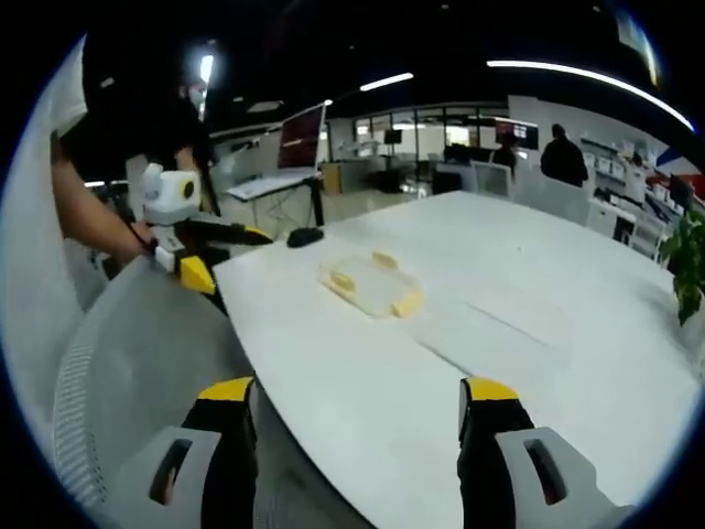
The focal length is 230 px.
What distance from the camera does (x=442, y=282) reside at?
1.249ft

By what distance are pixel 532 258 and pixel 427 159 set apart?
4888 millimetres

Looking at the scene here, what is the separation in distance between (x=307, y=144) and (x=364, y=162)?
454.4 centimetres

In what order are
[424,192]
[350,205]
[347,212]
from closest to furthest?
[347,212] < [350,205] < [424,192]

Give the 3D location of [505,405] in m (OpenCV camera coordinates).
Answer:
(0.054, 0.049, 0.062)

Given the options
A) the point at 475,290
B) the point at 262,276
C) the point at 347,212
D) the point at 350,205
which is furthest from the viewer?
the point at 350,205

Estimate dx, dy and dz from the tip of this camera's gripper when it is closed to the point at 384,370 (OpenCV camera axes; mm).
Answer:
(20, 54, 112)

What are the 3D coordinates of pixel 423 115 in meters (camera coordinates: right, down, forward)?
(1.492, -3.489, 4.202)

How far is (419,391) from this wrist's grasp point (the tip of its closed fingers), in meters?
0.118

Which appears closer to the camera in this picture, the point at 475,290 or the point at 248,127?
the point at 475,290

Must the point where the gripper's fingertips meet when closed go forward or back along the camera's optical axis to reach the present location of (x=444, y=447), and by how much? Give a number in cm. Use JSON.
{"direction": "forward", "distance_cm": 2.3}

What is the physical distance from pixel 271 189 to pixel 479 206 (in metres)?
0.784

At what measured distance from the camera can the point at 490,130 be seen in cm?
365.3

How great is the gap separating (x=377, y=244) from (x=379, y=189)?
4704mm

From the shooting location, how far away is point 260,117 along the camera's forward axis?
395.6 cm

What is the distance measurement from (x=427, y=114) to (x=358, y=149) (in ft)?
5.979

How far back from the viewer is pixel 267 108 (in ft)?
12.557

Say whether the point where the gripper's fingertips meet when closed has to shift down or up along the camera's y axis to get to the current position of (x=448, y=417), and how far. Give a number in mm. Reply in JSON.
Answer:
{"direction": "down", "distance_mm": 83}

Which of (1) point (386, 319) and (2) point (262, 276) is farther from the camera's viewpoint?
(2) point (262, 276)

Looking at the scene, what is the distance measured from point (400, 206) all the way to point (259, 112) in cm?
494.9

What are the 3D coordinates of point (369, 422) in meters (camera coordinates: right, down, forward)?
(0.012, 0.141, 0.185)

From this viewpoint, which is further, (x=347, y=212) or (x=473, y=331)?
(x=347, y=212)

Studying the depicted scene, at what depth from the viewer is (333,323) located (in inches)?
12.38

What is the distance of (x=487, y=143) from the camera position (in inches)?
150.82

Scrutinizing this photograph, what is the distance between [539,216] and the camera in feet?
2.413

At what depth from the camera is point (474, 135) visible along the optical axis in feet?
12.819

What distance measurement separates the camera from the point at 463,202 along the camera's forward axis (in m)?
0.914
